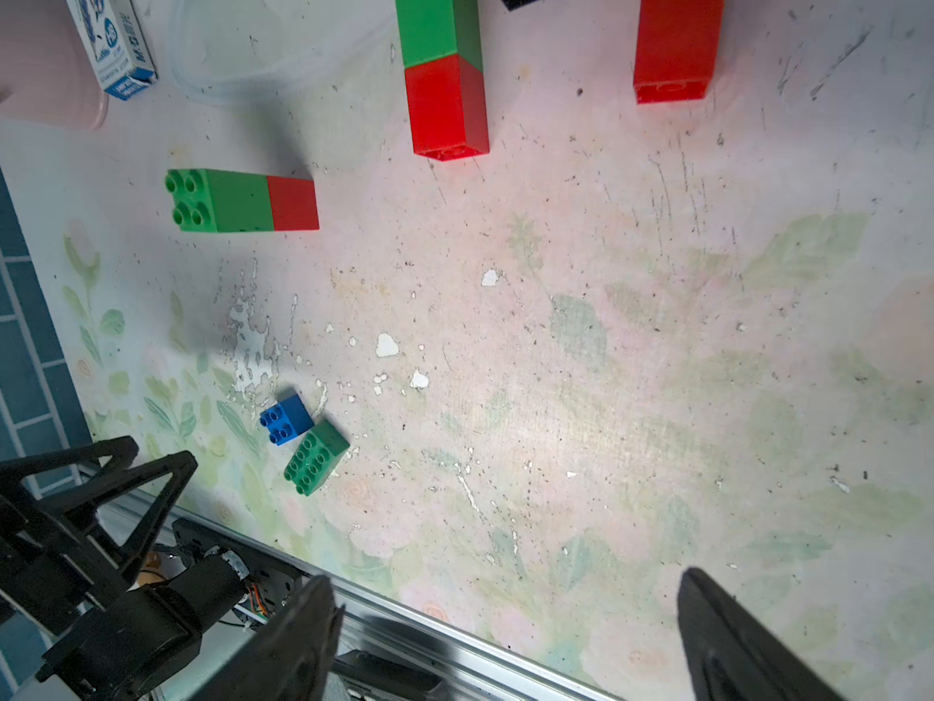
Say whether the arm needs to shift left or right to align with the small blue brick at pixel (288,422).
left
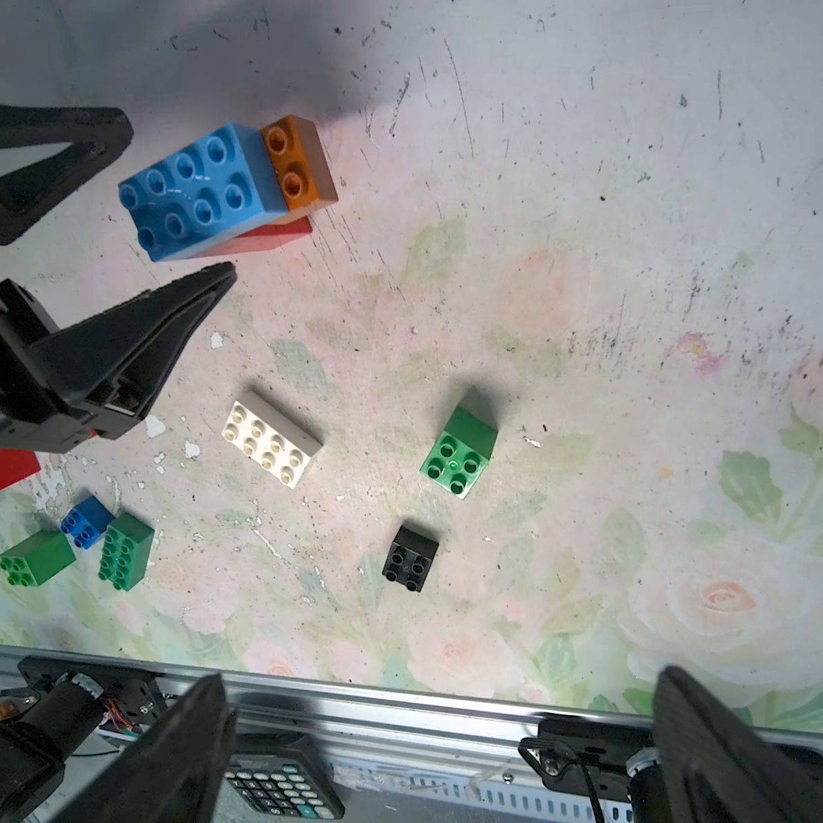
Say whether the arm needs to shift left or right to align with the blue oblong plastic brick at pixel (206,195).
left
